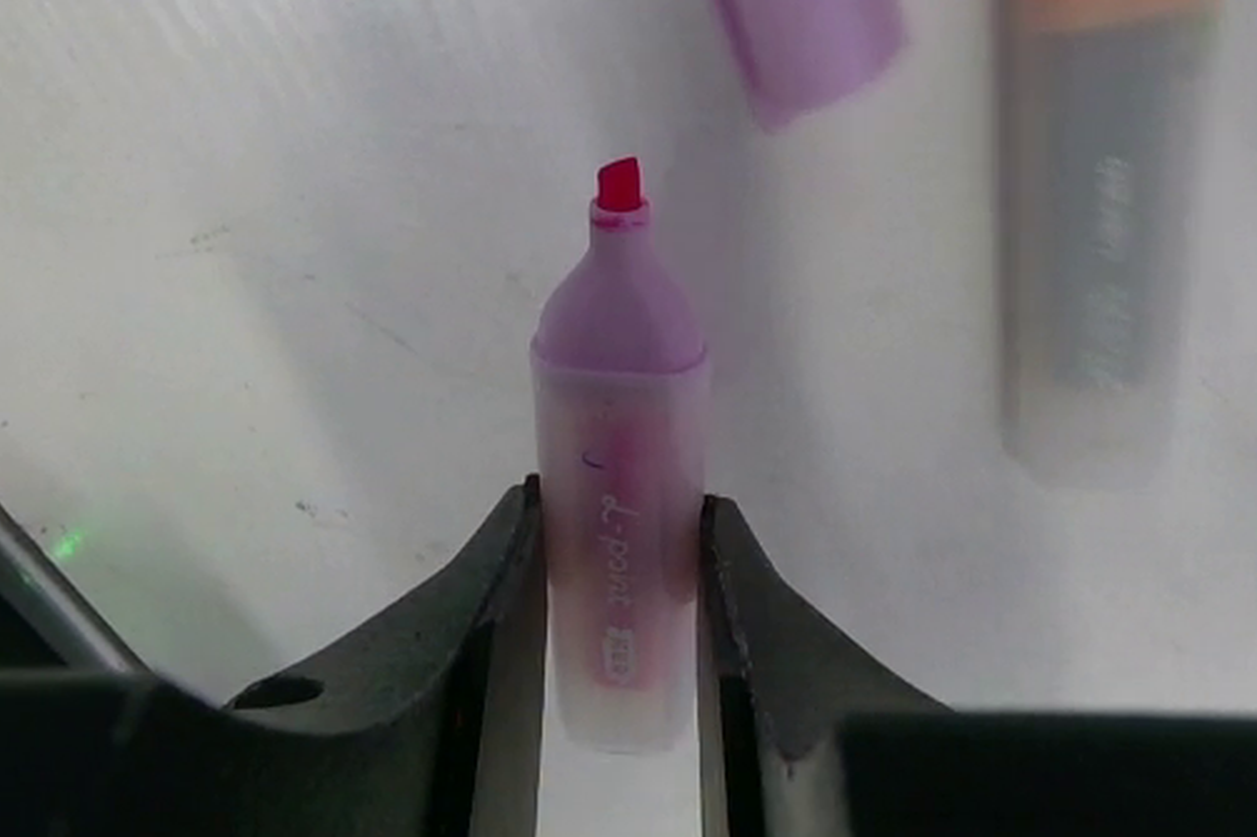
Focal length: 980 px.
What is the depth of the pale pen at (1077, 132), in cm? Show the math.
True size ≈ 2.5 cm
Endpoints: (999, 130), (1193, 136)
Size in pixels = √((1193 − 999)² + (136 − 130)²) = 194 px
Distance from the camera = focal length × true size ÷ size in pixels = 980 × 2.5 ÷ 194 = 12.6 cm
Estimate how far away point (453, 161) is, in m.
0.14
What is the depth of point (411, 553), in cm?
18.4
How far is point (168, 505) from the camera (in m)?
0.18
